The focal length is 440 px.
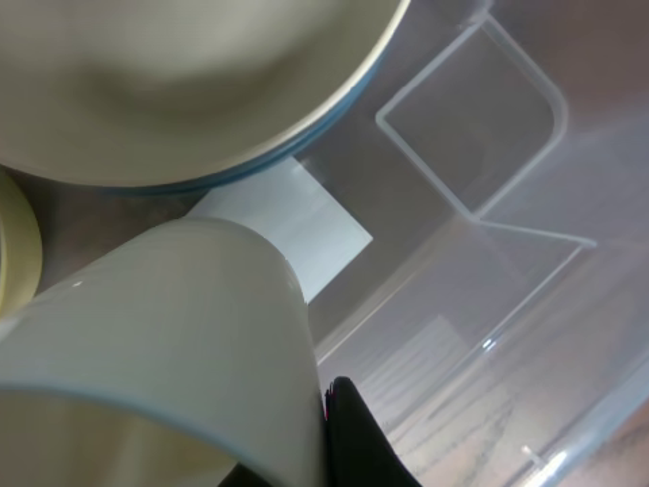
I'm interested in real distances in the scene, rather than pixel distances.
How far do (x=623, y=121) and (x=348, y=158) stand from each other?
5.59 inches

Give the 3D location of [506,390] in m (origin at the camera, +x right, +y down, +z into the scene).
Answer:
(0.091, 0.074, 0.222)

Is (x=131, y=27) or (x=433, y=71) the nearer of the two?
(x=131, y=27)

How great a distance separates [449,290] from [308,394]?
0.15m

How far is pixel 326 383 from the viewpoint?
0.22m

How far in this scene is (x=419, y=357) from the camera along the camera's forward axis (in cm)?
22.0

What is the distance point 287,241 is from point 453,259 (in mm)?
83

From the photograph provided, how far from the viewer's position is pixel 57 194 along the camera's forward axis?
0.21 m

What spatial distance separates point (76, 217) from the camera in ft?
0.68

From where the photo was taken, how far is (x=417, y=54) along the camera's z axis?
218 mm

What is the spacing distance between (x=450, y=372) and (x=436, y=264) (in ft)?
0.18

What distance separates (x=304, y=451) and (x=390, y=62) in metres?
0.20

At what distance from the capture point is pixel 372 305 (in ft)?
0.71

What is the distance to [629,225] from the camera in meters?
0.23

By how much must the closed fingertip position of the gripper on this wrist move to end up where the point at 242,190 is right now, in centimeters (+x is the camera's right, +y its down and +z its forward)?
(-3.5, -6.0, 11.6)

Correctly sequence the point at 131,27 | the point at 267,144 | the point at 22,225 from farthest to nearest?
the point at 131,27, the point at 22,225, the point at 267,144

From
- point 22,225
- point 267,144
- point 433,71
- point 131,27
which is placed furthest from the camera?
point 433,71

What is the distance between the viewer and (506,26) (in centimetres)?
22.1

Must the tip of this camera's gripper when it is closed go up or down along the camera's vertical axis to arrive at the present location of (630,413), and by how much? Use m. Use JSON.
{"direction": "down", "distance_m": 0.053}

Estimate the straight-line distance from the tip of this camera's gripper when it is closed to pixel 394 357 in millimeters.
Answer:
131

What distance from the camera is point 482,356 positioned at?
22.2 cm

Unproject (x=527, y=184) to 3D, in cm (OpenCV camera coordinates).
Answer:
(10.2, -2.9, 22.2)

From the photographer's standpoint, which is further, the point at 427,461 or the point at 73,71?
the point at 427,461

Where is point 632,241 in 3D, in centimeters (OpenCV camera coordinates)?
(15.6, -0.1, 22.6)

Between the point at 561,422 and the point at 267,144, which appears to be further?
the point at 561,422

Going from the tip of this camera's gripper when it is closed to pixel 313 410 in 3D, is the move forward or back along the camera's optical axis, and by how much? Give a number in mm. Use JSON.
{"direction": "back", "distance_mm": 18}

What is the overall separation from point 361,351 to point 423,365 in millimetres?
32
